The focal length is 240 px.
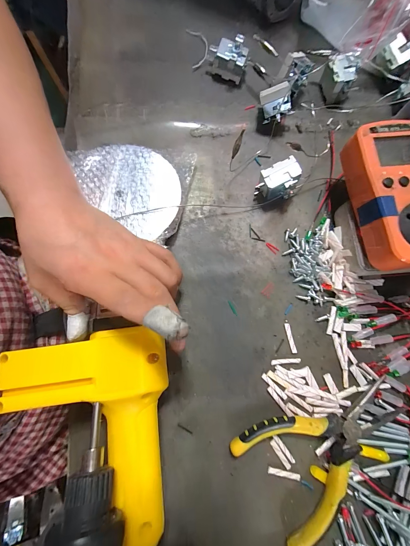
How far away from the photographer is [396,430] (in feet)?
0.705

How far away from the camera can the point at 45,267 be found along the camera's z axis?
163 millimetres

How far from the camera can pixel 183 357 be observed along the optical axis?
226 millimetres

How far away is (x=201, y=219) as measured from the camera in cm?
25.4

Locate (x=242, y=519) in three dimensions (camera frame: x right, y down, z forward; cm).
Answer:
(3.3, 21.1, 20.2)

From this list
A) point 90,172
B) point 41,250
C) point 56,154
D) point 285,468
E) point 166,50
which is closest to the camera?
point 41,250

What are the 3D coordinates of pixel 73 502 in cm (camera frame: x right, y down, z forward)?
(-7.6, 13.2, 13.8)

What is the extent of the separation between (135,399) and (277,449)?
0.450 ft

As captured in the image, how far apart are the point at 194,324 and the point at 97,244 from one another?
0.375 feet

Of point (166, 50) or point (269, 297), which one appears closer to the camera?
point (269, 297)

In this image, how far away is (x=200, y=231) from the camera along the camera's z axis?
25.1cm

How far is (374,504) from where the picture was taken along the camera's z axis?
0.658 feet

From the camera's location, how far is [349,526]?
0.648 ft

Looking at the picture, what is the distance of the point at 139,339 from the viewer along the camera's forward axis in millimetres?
180

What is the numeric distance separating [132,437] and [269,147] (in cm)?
30.9

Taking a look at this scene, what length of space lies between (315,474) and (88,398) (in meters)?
0.203

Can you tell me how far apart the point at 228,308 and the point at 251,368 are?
60mm

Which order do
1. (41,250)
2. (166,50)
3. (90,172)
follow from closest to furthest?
(41,250)
(90,172)
(166,50)

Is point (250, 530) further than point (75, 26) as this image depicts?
No

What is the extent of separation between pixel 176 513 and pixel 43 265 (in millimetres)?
228

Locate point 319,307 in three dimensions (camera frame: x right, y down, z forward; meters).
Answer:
(0.115, 0.034, 0.236)

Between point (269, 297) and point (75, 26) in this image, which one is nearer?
point (269, 297)

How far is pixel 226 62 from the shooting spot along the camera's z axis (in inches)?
10.79
